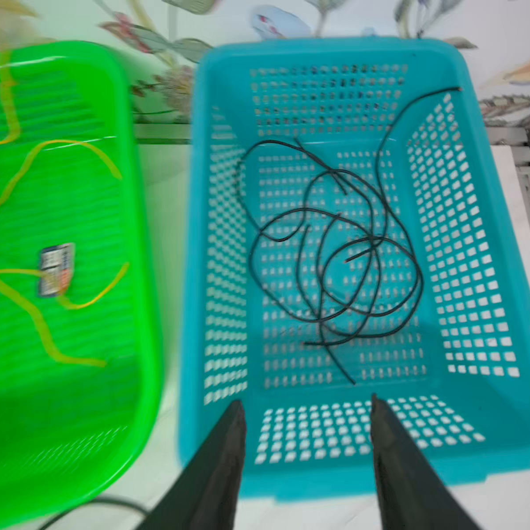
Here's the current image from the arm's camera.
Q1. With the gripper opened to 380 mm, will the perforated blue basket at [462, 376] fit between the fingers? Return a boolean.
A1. true

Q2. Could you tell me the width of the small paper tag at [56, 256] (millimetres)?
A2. 36

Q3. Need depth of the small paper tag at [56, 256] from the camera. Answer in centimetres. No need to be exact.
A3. 32

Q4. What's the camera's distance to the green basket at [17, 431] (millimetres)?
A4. 278

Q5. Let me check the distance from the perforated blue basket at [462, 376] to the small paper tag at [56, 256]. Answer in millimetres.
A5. 434

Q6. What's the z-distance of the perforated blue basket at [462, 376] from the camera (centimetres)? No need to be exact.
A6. 28

